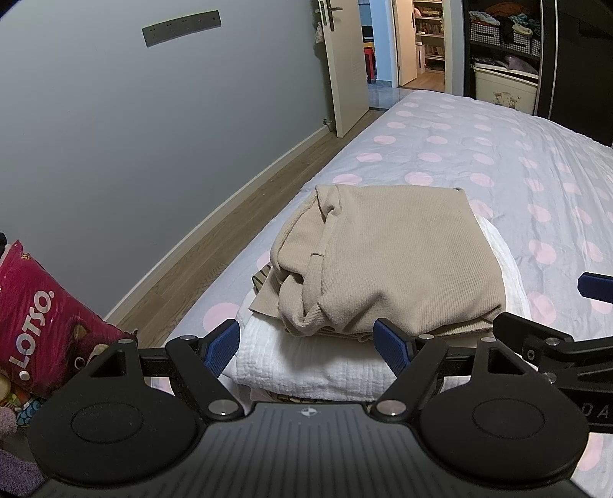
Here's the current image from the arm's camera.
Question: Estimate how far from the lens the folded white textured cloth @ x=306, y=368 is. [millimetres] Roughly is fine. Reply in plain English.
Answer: Roughly 212 mm.

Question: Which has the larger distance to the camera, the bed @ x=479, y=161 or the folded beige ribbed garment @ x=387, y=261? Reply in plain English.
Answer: I think the bed.

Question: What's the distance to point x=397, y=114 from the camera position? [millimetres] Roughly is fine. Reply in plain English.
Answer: About 1018 mm.

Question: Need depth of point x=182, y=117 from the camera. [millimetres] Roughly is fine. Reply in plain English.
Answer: I'd say 1071 mm.

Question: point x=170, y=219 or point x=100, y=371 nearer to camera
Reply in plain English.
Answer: Point x=100, y=371.

